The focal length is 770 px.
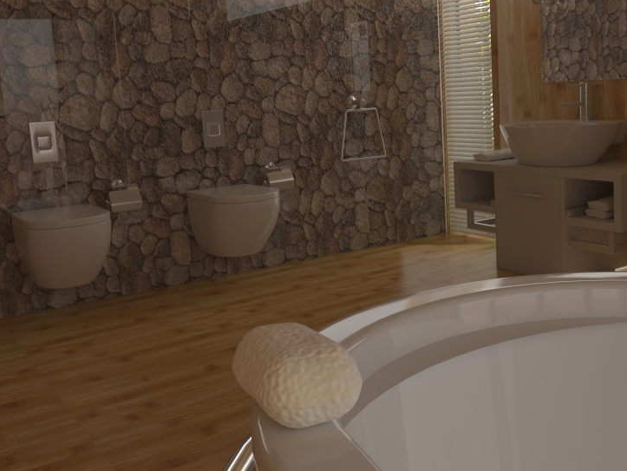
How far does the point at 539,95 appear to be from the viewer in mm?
4316

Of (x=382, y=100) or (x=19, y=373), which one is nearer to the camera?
(x=19, y=373)

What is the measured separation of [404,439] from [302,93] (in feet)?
11.8

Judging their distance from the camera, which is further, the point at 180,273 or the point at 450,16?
the point at 450,16

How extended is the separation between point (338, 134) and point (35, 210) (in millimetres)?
1788

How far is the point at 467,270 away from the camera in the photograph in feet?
13.6

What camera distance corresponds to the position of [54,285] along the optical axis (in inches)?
142

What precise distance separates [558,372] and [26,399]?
2.14 m

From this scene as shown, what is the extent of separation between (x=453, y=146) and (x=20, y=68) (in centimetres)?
267

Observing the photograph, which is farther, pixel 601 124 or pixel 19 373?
pixel 601 124

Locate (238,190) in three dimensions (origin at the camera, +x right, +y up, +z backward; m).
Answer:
(-0.40, 0.24, -4.09)

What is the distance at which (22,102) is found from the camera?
3.74 metres

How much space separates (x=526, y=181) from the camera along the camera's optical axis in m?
3.84

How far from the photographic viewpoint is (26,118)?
376 centimetres

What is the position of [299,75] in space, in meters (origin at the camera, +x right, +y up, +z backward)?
(-0.08, 0.94, -4.46)

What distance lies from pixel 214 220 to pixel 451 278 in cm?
126

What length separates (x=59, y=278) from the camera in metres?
3.57

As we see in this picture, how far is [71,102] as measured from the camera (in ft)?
12.6

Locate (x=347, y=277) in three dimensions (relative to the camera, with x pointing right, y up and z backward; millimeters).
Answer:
(185, -225, -4189)

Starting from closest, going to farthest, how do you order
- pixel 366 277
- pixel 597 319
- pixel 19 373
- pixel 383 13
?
pixel 597 319 < pixel 19 373 < pixel 366 277 < pixel 383 13

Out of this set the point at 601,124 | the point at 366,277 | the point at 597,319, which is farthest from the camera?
the point at 366,277

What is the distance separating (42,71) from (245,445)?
3209 mm

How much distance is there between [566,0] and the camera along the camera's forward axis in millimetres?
4037
